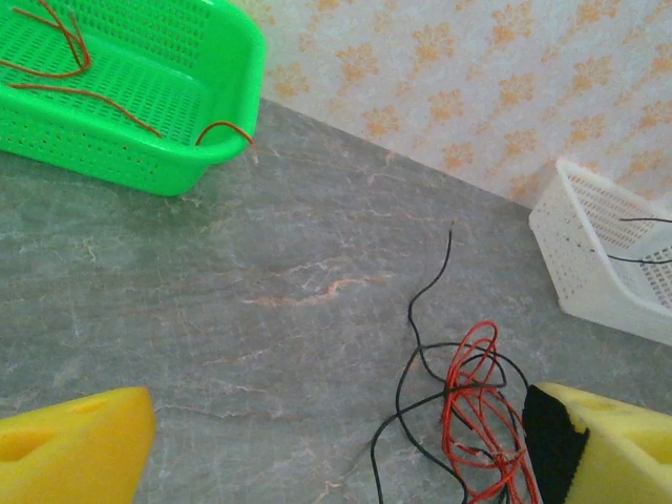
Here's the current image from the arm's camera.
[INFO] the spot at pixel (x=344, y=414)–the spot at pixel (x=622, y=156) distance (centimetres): 61.7
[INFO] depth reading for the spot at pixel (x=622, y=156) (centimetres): 65.5
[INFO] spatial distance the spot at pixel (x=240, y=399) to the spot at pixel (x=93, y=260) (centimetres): 16.4
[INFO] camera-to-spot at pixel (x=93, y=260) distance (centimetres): 33.4
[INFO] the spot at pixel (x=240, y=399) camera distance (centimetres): 32.7
